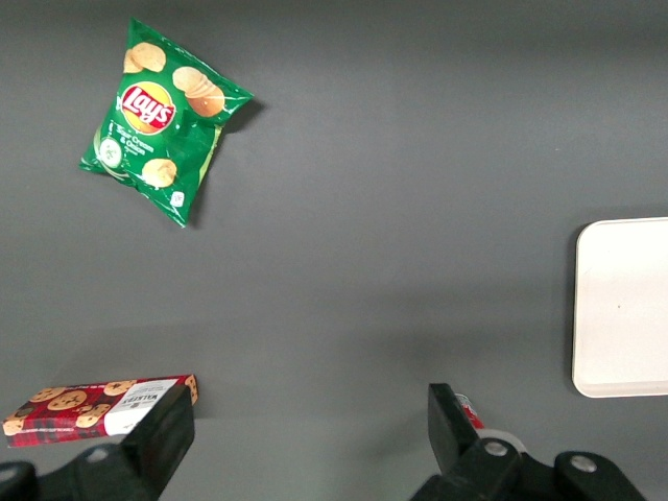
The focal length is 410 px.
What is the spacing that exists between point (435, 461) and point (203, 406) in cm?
37.7

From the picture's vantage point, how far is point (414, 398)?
621 millimetres

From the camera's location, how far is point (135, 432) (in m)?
0.12

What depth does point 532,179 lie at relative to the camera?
564 millimetres

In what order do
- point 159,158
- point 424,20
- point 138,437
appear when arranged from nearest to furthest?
point 138,437, point 159,158, point 424,20

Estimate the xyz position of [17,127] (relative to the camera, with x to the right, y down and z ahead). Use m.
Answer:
(-0.448, -0.180, 0.564)

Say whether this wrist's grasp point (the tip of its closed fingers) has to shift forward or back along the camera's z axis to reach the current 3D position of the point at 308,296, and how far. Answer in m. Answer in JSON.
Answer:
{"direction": "forward", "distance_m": 0.434}

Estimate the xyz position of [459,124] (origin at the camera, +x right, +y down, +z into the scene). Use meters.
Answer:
(0.168, -0.180, 0.554)

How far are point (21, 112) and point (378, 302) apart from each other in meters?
0.57

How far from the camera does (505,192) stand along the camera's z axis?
1.863ft

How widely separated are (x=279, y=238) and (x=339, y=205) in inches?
3.91

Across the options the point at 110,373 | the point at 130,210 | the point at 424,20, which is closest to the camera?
the point at 424,20

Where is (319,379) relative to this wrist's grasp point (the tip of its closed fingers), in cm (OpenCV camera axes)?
(-1.4, 13.6, 45.5)

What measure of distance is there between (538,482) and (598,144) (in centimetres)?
59.2

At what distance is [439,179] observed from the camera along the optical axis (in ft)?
1.86

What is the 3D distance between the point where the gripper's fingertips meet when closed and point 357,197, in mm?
433

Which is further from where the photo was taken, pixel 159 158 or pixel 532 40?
pixel 532 40

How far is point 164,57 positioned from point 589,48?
0.55 m

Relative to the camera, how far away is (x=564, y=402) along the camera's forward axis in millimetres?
617

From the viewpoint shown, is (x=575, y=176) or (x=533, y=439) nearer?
(x=575, y=176)

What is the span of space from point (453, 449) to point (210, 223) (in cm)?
52.6

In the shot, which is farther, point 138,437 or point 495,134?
point 495,134

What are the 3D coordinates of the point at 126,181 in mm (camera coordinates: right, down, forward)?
(-279, -99, 533)

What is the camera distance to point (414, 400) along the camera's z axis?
2.039 feet

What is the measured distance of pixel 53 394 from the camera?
60.8 cm

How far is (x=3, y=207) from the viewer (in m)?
0.58

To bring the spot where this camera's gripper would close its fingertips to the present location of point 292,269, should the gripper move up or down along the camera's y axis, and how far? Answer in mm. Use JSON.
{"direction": "up", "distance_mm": 32}
